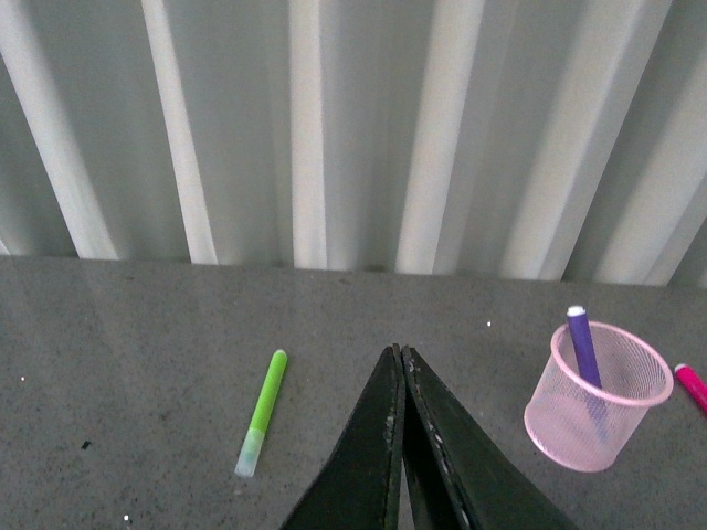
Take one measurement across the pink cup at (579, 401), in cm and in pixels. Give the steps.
Actual span ≈ 12.6 cm
Edge pixels: (540, 448), (634, 337)
Apparent span = √((634 − 540)² + (448 − 337)²) = 145 px
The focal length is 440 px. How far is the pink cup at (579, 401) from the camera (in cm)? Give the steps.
Distance = focal length × actual span ÷ apparent span = 440 × 12.6 ÷ 145 = 38.2 cm
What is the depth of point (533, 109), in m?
0.528
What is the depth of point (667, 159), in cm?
53.4
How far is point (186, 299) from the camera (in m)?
0.543
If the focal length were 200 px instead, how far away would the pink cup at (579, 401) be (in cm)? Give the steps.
Distance = focal length × actual span ÷ apparent span = 200 × 12.6 ÷ 145 = 17.4 cm
